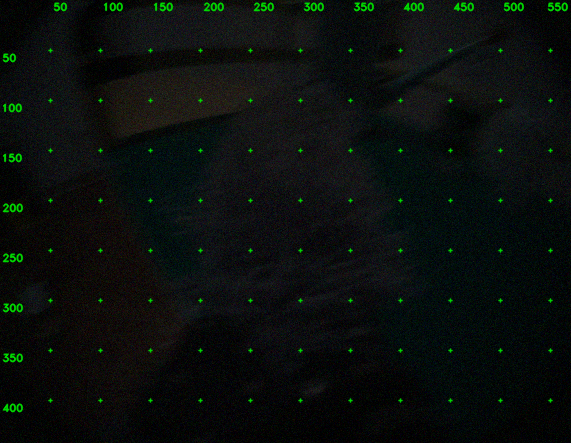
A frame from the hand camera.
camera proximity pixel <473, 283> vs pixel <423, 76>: Pixel <473, 283>
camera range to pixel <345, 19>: 25.7 cm
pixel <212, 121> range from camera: 38.1 cm
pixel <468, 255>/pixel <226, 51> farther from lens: Pixel <226, 51>
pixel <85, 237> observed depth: 115.4 cm
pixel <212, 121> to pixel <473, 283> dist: 43.0 cm
